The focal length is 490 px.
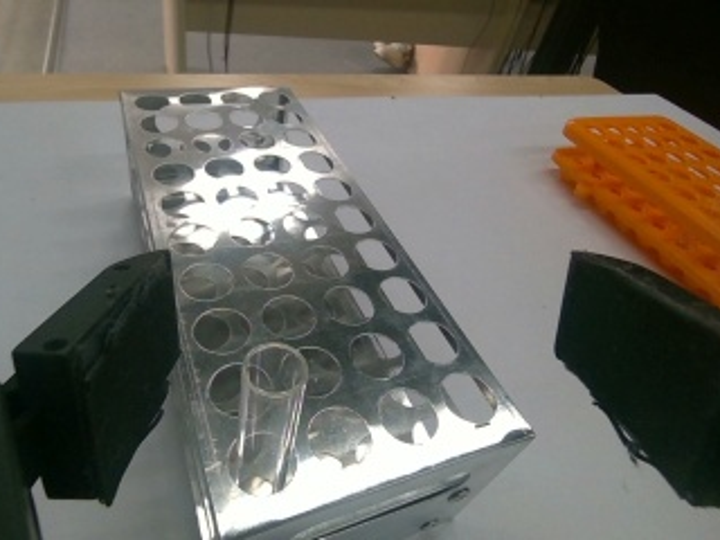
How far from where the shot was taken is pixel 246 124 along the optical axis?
0.261 meters

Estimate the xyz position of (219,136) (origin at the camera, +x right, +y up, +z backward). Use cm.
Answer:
(-7.3, 6.9, -24.6)

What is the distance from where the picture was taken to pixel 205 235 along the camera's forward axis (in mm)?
191

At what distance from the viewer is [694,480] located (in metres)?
0.074

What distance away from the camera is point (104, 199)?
302 millimetres

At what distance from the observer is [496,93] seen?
2.019ft

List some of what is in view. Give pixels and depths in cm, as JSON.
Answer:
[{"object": "metal rack", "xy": [291, 280], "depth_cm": 18.3}]

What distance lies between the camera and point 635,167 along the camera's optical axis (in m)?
0.383

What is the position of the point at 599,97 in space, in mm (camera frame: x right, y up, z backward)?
(291, 211, -623)

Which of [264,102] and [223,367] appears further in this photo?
[264,102]

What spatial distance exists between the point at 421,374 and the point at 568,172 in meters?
0.327

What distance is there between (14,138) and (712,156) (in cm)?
55.0

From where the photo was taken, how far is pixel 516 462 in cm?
23.4

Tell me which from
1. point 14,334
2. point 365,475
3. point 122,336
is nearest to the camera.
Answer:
point 122,336

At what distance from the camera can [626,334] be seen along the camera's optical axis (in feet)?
0.279

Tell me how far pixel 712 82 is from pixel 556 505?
1.256 m

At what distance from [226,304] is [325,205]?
0.075m

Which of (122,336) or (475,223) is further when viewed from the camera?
(475,223)
